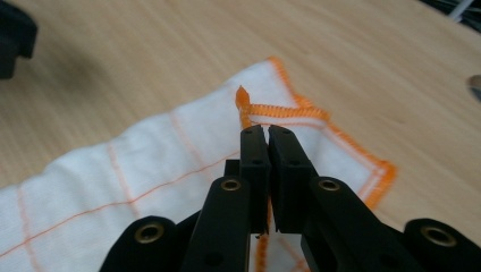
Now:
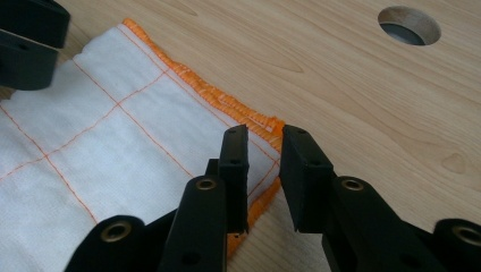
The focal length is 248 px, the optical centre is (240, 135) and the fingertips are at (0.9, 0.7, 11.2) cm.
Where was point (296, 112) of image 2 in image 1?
[400, 158]
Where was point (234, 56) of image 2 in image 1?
[344, 98]
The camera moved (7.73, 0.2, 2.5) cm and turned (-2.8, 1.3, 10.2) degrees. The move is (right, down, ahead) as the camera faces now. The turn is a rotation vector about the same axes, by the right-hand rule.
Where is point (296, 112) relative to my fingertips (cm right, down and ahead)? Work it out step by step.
In image 1: (400, 158)
Lens distortion: small
Corrected for the turn = (400, 158) rotated by (2.8, -1.3, -10.2) degrees = (393, 118)
Parallax in x = 393 - 296 = 97 px
Pixels from centre = 393 - 240 = 153 px
Depth = (focal length * move right - pixels from centre * move ahead) / parallax = (248 * 7.73 - 153 * 2.5) / 97 = (1917.04 - 382.5) / 97 = 1534.54 / 97 = 15.8 cm
Right of the camera = (x - centre x) * depth / focal length = (296 - 240) * 15.8 / 248 = 3.6 cm
Down from the camera = (y - centre y) * depth / focal length = (112 - 135) * 15.8 / 248 = -1.5 cm
From the fingertips = (right, down, depth) - fingertips = (3.6, -1.5, 15.8) - (0.9, 0.7, 11.2) = (2.7, -2.2, 4.6) cm
Is that point where the fingertips would close? no
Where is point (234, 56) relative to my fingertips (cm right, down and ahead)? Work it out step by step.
In image 1: (344, 98)
Lens distortion: small
Corrected for the turn = (344, 98) rotated by (2.8, -1.3, -10.2) degrees = (329, 69)
Parallax in x = 329 - 234 = 95 px
Pixels from centre = 329 - 240 = 89 px
Depth = (focal length * move right - pixels from centre * move ahead) / parallax = (248 * 7.73 - 89 * 2.5) / 95 = (1917.04 - 222.5) / 95 = 1694.54 / 95 = 17.8 cm
Right of the camera = (x - centre x) * depth / focal length = (234 - 240) * 17.8 / 248 = -0.4 cm
Down from the camera = (y - centre y) * depth / focal length = (56 - 135) * 17.8 / 248 = -5.7 cm
From the fingertips = (right, down, depth) - fingertips = (-0.4, -5.7, 17.8) - (0.9, 0.7, 11.2) = (-1.3, -6.4, 6.6) cm
Is that point where the fingertips would close? no
